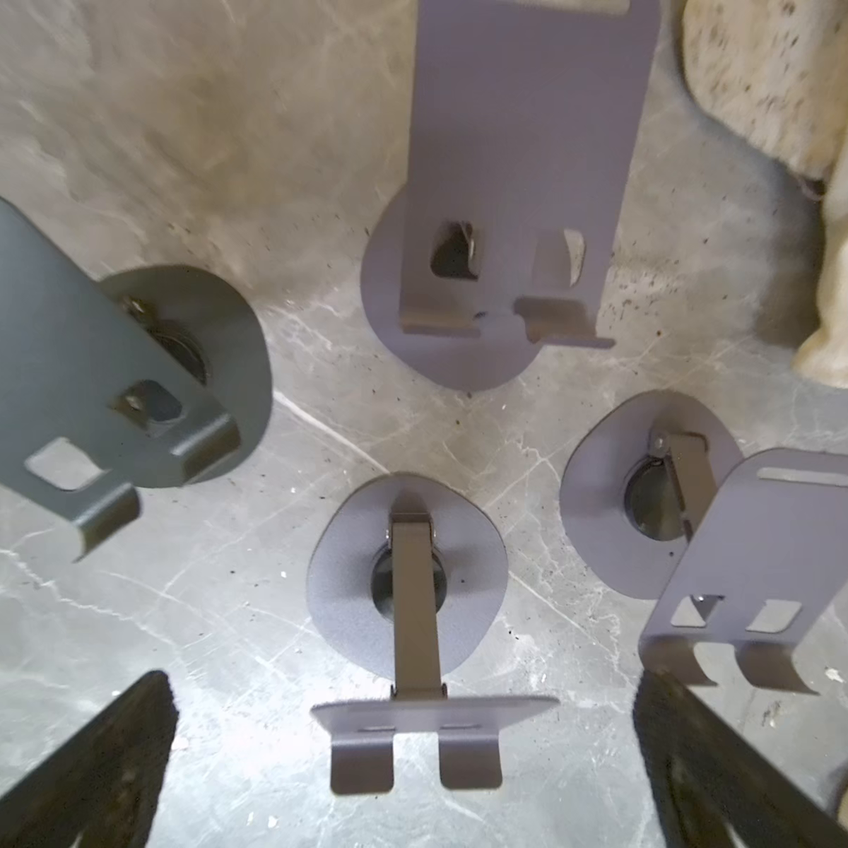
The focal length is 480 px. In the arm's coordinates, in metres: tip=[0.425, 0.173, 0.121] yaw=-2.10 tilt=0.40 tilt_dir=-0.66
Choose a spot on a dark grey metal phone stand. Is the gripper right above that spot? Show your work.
Dark grey metal phone stand: pixel (743, 552)
Where the gripper would land: (386, 539)
Gap right in the image ≈ 0.112 m
Gap up in the image ≈ 0.011 m (measured parallel to the ground, though from here the point appears below the landing spot)
Image right, in the arm's axes = (cos(yaw), sin(yaw)) = (cos(-2.10), sin(-2.10)) = (-0.505, -0.863)
Image up, in the arm's axes = (-sin(yaw), cos(yaw)) = (0.863, -0.505)
Move = gap right × image right + gap up × image up = 0.112 × (-0.505, -0.863) + 0.011 × (0.863, -0.505) = (-0.047, -0.102) m
Target = tip + move = (0.425, 0.173) + (-0.047, -0.102) = (0.378, 0.071) m
Length of the move = √((-0.047)² + (-0.102)²) = 0.112 m
Lined up (within 0.02 m)? 0.112 ≥ 0.02, so no
